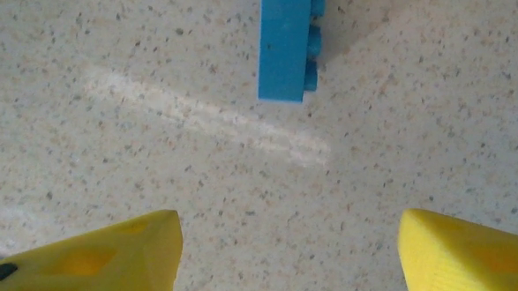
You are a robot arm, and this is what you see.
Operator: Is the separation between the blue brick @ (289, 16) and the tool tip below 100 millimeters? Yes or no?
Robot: yes
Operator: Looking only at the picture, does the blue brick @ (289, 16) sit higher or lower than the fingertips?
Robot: higher
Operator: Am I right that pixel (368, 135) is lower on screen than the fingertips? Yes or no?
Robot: no
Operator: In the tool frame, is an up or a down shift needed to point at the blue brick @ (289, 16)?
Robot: up
